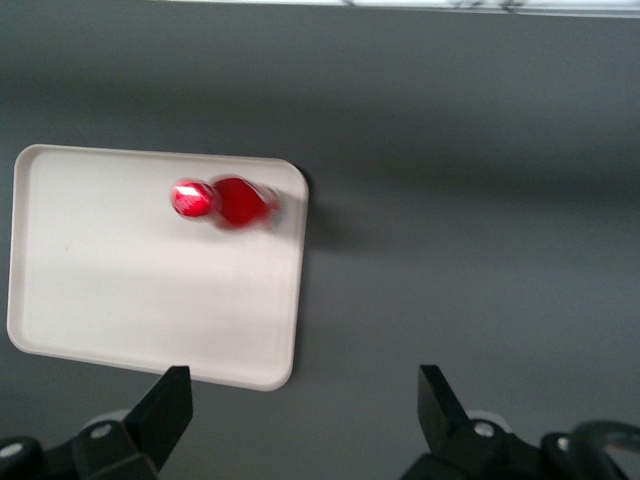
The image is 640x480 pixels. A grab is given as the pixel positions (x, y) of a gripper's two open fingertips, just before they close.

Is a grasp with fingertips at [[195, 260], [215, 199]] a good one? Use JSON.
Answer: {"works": false, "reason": "finger_hits_object"}

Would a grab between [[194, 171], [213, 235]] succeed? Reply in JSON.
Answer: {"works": true}

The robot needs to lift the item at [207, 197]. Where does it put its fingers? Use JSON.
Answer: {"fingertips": [[216, 235], [225, 170]]}

